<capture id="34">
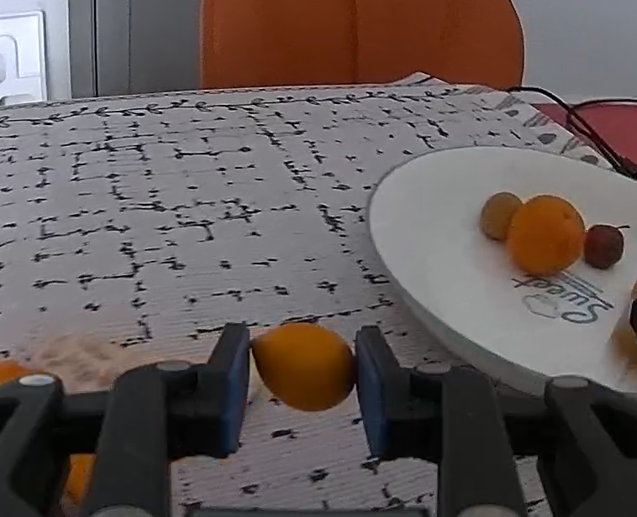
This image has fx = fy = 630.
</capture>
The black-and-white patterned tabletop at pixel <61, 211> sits 319mm from the camera.
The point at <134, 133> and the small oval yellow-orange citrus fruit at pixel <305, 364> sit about 328mm from each other.
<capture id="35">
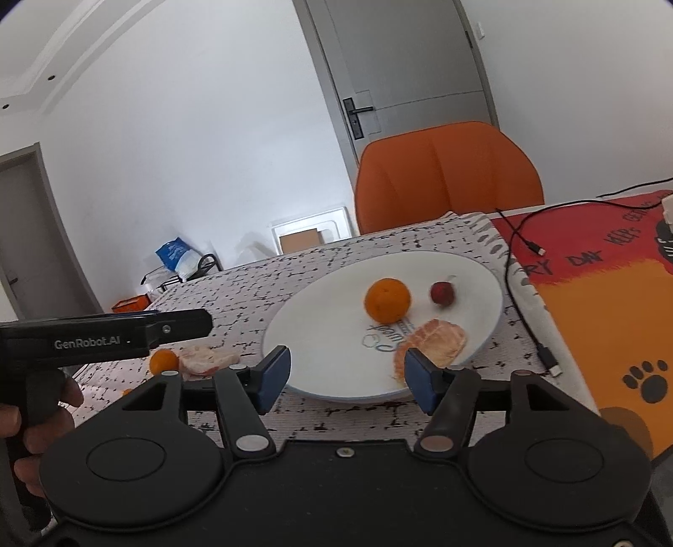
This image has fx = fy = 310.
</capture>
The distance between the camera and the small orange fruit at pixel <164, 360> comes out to 302mm.
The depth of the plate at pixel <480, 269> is 263mm.
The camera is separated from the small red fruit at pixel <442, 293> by 269mm.
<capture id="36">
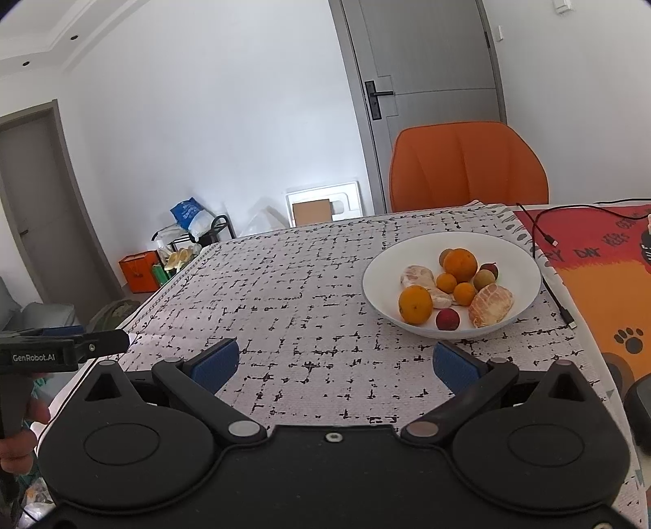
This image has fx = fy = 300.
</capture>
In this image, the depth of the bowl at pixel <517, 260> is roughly 319mm.
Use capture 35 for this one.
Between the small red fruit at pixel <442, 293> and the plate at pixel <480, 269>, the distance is 41mm.
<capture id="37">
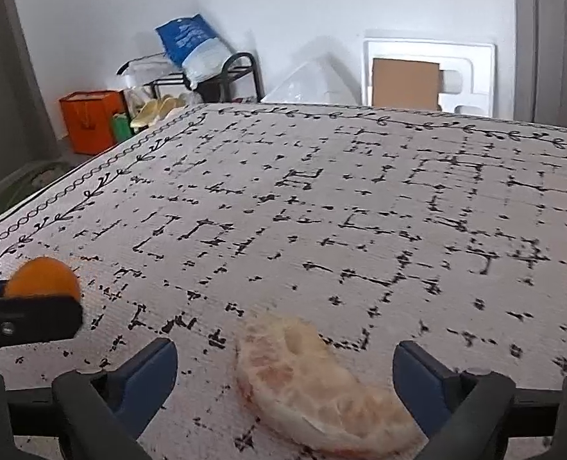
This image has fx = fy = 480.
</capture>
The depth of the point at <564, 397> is 74mm.
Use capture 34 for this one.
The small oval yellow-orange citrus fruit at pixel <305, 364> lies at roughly 136mm from the camera.
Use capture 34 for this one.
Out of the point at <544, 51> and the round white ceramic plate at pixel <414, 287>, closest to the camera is the round white ceramic plate at pixel <414, 287>.
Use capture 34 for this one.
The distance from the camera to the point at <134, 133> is 418mm.
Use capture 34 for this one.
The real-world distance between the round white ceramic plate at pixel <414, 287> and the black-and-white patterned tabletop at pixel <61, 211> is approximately 193mm.
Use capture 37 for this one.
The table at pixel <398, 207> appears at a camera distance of 283mm.
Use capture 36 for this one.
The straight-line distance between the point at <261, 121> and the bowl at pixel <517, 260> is 1772mm.
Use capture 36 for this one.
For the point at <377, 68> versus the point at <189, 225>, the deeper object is the point at <189, 225>.
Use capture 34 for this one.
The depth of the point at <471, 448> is 80mm.
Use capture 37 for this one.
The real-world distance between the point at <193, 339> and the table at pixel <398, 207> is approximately 145mm.
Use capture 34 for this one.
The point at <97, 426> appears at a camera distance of 93mm.
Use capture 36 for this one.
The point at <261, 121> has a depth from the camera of 1687mm.
